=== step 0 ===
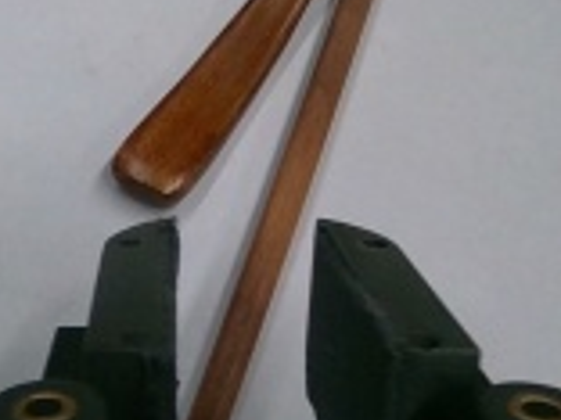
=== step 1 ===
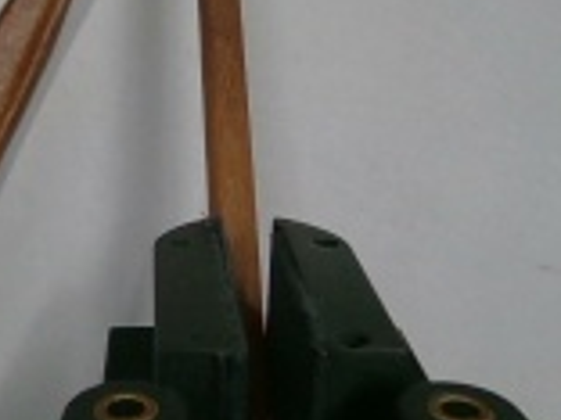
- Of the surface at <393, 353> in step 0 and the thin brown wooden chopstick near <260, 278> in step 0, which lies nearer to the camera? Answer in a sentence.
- Between the surface at <393, 353> in step 0 and the thin brown wooden chopstick near <260, 278> in step 0, the one that comes first in depth is the surface at <393, 353> in step 0.
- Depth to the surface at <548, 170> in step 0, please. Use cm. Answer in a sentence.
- The distance from the camera to the surface at <548, 170> in step 0 comes out to 18.2 cm.
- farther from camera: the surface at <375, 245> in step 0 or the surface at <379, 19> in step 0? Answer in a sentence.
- Given the surface at <375, 245> in step 0 and the surface at <379, 19> in step 0, the farther one from the lens is the surface at <379, 19> in step 0.
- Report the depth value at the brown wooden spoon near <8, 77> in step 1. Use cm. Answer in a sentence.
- The distance from the camera to the brown wooden spoon near <8, 77> in step 1 comes out to 15.2 cm.
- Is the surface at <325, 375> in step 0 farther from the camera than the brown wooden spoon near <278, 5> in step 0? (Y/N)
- N.
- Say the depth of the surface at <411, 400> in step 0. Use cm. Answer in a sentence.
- Along the camera's viewing axis, the surface at <411, 400> in step 0 is 7.4 cm out.
